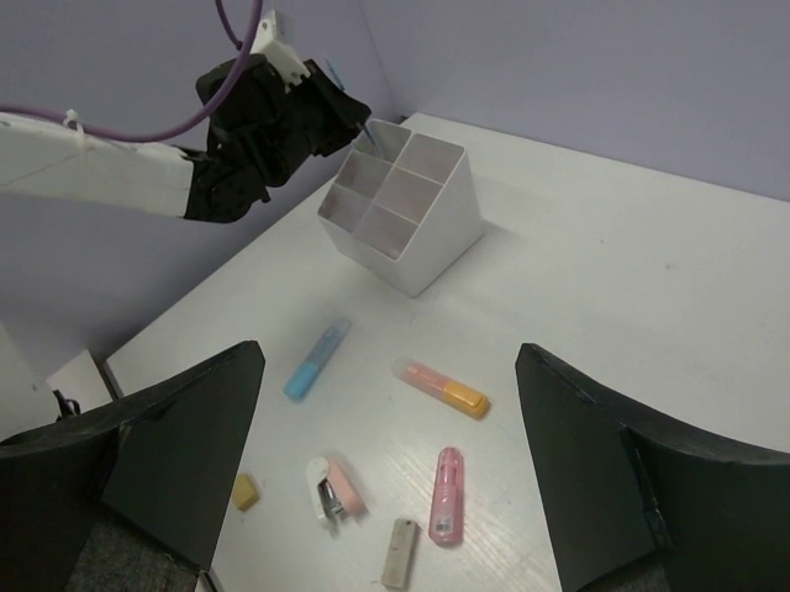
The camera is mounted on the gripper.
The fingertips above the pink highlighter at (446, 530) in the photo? yes
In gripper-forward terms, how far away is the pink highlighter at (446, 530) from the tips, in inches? 1.1
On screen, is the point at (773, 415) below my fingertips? yes
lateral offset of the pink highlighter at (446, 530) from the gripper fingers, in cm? right: 4.0
